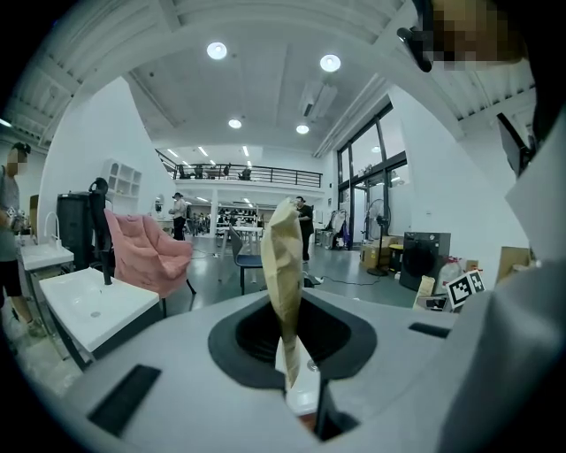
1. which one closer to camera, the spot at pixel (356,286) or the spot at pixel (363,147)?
the spot at pixel (356,286)
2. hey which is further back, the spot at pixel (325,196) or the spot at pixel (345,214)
the spot at pixel (325,196)
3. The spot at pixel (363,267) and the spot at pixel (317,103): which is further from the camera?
the spot at pixel (317,103)
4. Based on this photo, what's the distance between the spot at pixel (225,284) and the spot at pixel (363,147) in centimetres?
543 centimeters
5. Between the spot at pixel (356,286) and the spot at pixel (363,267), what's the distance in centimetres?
107 centimeters
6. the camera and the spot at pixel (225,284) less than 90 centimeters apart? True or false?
false
